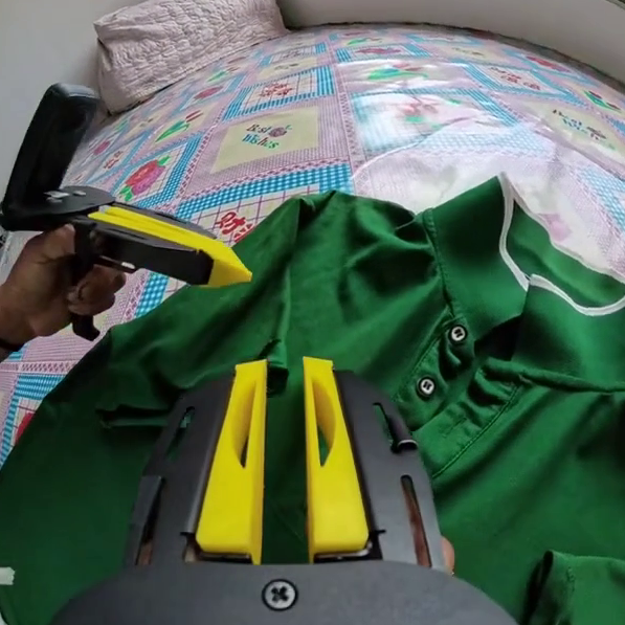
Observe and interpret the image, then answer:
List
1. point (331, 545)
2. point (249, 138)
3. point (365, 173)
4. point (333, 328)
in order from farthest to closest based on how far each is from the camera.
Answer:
point (249, 138)
point (365, 173)
point (333, 328)
point (331, 545)

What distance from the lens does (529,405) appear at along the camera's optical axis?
0.170 metres

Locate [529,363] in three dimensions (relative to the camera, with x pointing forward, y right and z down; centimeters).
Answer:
(18.6, 16.4, 3.1)

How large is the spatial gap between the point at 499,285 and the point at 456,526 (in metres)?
0.189

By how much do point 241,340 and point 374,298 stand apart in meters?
0.123

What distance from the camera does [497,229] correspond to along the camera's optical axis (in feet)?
0.777

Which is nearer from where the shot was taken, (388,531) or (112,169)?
(388,531)

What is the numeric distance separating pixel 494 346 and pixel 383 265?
11.4 centimetres

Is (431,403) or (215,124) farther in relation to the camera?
(215,124)

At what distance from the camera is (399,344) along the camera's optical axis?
0.219 m

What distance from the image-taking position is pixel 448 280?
0.761ft

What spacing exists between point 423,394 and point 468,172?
305 millimetres

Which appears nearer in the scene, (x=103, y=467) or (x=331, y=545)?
(x=331, y=545)

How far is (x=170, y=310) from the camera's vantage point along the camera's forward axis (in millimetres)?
298

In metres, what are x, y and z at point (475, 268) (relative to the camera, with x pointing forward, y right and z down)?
(0.235, 0.140, -0.042)

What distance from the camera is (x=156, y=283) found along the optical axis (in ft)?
1.181

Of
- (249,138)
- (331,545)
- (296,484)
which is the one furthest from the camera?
(249,138)

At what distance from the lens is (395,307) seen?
9.29 inches

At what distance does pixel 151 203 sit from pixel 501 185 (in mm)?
555

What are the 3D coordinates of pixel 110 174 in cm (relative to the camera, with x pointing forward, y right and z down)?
(73.3, -59.7, -45.3)

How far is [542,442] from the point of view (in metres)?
0.155

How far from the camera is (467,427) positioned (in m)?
0.176

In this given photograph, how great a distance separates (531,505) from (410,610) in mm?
184
